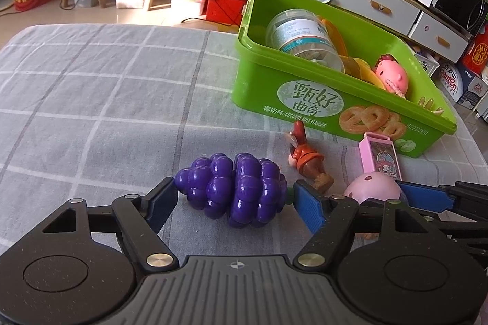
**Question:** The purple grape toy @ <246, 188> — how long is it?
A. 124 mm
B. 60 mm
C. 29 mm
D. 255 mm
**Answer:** B

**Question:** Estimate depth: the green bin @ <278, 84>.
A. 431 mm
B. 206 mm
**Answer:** B

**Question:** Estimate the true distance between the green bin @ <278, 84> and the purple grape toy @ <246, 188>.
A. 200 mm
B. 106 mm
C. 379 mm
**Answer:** B

